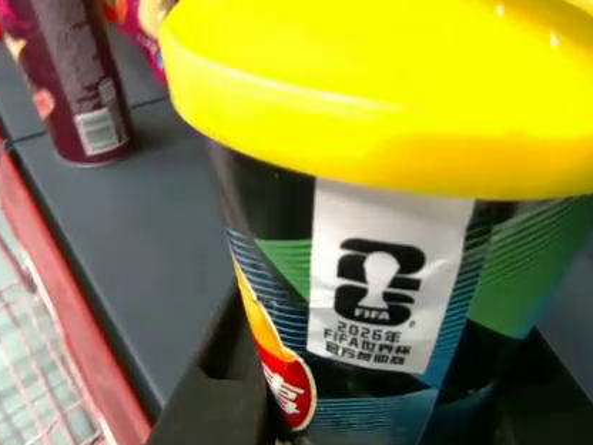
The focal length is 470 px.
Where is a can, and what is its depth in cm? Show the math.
Position in the image: (57, 43)
Endpoints: (30, 89), (111, 57)
Span in pixels = sqrt((111 - 30)^2 + (89 - 57)^2) = 87 px
Actual span: about 5.9 cm
Depth = focal length * actual span / span in pixels = 470 * 5.9 / 87 = 31.9 cm
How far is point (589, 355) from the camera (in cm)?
27.2
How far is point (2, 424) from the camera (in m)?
1.137
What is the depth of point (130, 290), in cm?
28.6
